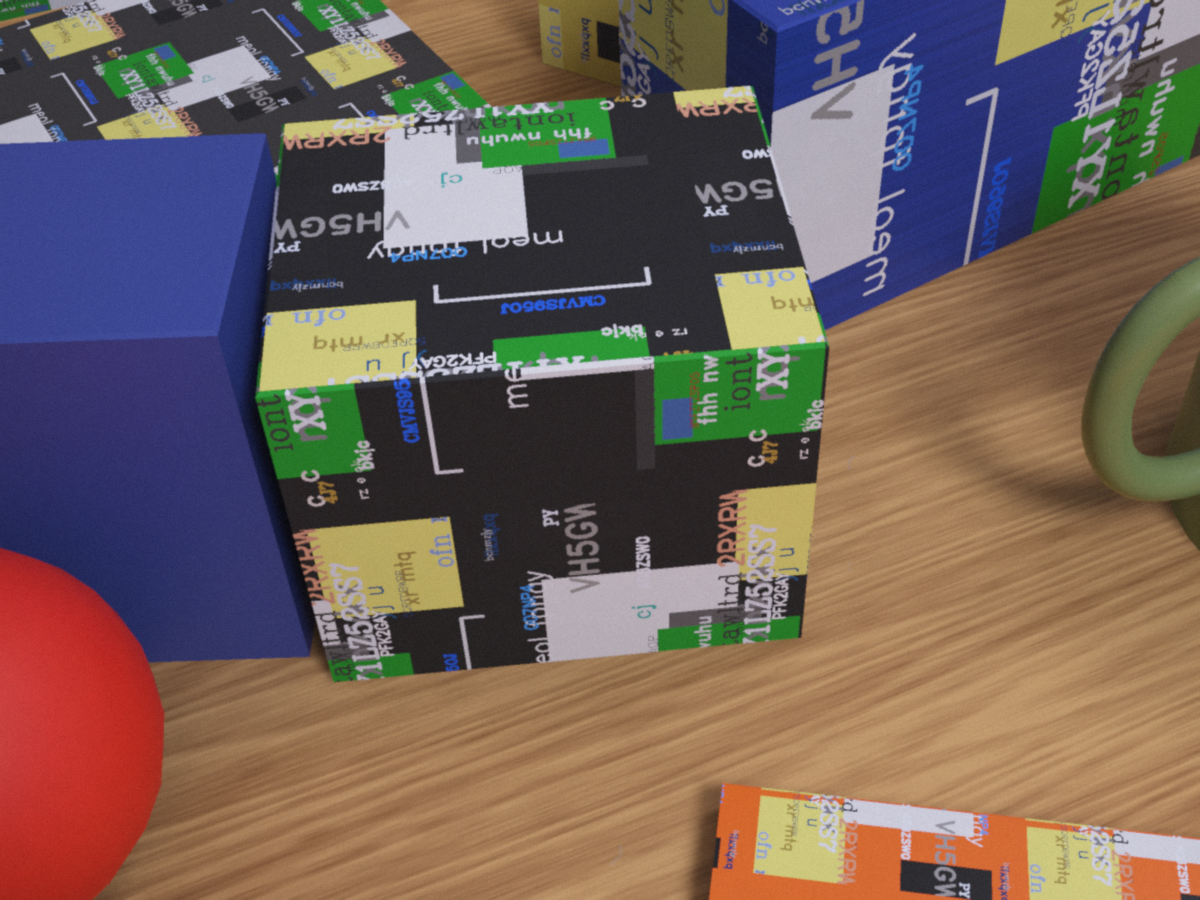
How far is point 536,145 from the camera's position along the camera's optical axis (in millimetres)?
321

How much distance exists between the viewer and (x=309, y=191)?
312 mm

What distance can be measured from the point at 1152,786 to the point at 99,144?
0.825 ft

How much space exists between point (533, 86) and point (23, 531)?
0.25m

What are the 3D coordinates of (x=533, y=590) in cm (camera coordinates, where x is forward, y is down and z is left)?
(31.6, 2.9, 1.4)

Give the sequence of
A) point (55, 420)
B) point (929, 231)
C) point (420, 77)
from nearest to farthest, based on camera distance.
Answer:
point (55, 420), point (929, 231), point (420, 77)

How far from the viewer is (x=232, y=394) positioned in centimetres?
28.0

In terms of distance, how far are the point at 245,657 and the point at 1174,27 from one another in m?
0.29

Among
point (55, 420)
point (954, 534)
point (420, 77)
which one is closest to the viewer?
point (55, 420)

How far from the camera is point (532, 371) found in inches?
10.74

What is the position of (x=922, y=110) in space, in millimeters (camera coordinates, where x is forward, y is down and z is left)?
(374, -83, -79)

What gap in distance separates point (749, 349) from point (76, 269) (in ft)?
0.41

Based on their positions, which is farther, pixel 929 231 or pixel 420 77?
pixel 420 77

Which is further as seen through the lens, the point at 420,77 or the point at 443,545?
the point at 420,77

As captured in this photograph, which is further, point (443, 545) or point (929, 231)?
point (929, 231)

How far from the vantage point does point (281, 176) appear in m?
0.32

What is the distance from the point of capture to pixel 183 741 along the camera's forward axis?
32.4 centimetres

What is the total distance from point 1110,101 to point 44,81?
30.4cm

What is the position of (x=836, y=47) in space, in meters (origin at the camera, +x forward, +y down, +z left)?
(0.344, -0.091, -0.053)

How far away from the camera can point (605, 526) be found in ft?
1.00

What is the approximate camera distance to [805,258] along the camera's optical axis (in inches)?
15.12

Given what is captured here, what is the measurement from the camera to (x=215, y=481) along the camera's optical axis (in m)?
0.30

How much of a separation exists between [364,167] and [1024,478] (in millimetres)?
173
